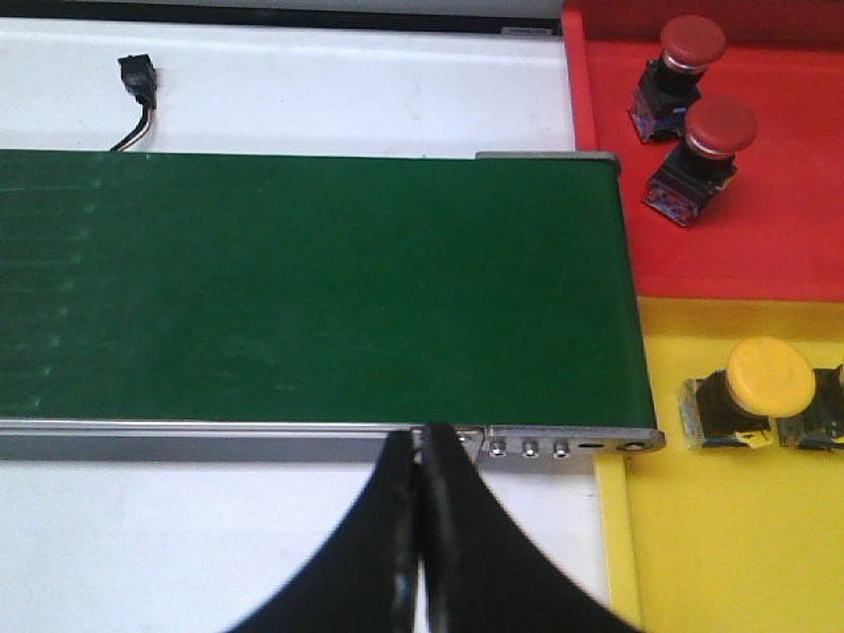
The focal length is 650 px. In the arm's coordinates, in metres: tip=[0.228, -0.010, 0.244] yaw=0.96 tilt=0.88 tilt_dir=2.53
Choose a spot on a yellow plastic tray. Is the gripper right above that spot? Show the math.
Yellow plastic tray: at (725, 537)
Going straight down, the gripper lands at: (435, 601)
Offset right in the picture ~ 0.146 m
Offset up in the picture ~ 0.028 m
Picture right, in the arm's axes = (cos(yaw), sin(yaw)) = (cos(0.96), sin(0.96)) = (0.574, 0.819)
Picture up, in the arm's axes = (-sin(yaw), cos(yaw)) = (-0.819, 0.574)
Move = offset right * picture right + offset up * picture up = 0.146 * (0.574, 0.819) + 0.028 * (-0.819, 0.574) = (0.061, 0.136) m
Goal = tip + move = (0.228, -0.010) + (0.061, 0.136) = (0.289, 0.126) m
Distance to move = sqrt(0.061**2 + 0.136**2) = 0.149 m
Lined up (within 0.02 m)? 0.149 >= 0.02, so no
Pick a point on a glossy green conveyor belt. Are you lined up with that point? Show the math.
Glossy green conveyor belt: at (180, 286)
Going straight down, the gripper lands at: (435, 601)
Offset right in the picture ~ -0.119 m
Offset up in the picture ~ 0.133 m
Picture right, in the arm's axes = (cos(yaw), sin(yaw)) = (cos(0.96), sin(0.96)) = (0.574, 0.819)
Picture up, in the arm's axes = (-sin(yaw), cos(yaw)) = (-0.819, 0.574)
Move = offset right * picture right + offset up * picture up = -0.119 * (0.574, 0.819) + 0.133 * (-0.819, 0.574) = (-0.177, -0.021) m
Goal = tip + move = (0.228, -0.010) + (-0.177, -0.021) = (0.051, -0.031) m
Distance to move = sqrt((-0.177)**2 + (-0.021)**2) = 0.178 m
Lined up (within 0.02 m)? 0.178 >= 0.02, so no
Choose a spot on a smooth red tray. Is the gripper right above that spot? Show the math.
Smooth red tray: at (766, 240)
Going straight down, the gripper lands at: (435, 601)
Offset right in the picture ~ 0.212 m
Offset up in the picture ~ 0.202 m
Picture right, in the arm's axes = (cos(yaw), sin(yaw)) = (cos(0.96), sin(0.96)) = (0.574, 0.819)
Picture up, in the arm's axes = (-sin(yaw), cos(yaw)) = (-0.819, 0.574)
Move = offset right * picture right + offset up * picture up = 0.212 * (0.574, 0.819) + 0.202 * (-0.819, 0.574) = (-0.044, 0.290) m
Goal = tip + move = (0.228, -0.010) + (-0.044, 0.290) = (0.184, 0.280) m
Distance to move = sqrt((-0.044)**2 + 0.290**2) = 0.293 m
Lined up (within 0.02 m)? 0.293 >= 0.02, so no
